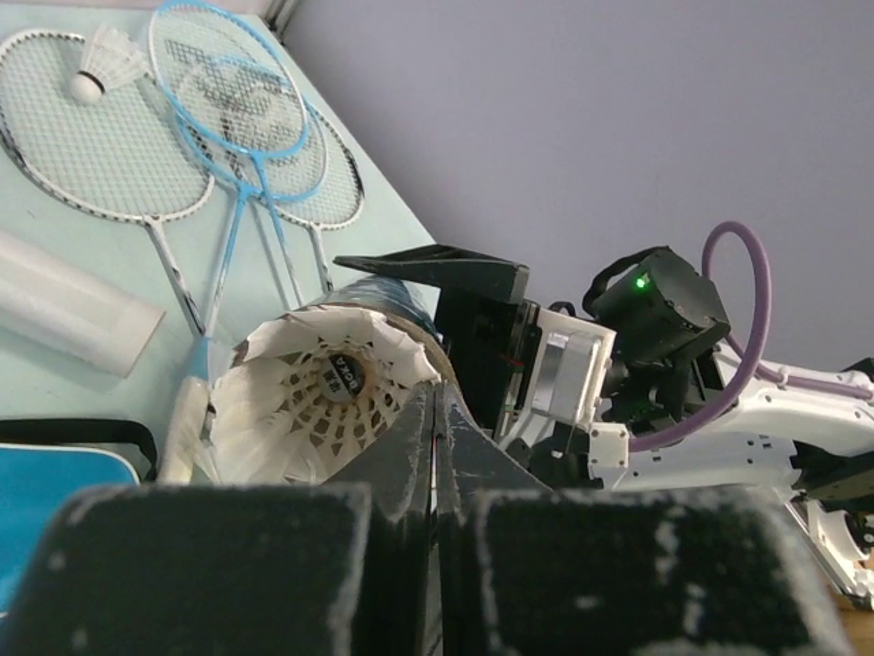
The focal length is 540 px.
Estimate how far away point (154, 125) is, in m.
0.595
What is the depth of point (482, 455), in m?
0.093
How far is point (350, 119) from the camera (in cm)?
90.1
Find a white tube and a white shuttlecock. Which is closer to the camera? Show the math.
White tube: pixel (56, 304), depth ~ 39.6 cm
White shuttlecock: pixel (114, 60), depth ~ 56.6 cm
Comparison: 39.6 < 56.6
Closer to the camera: white tube
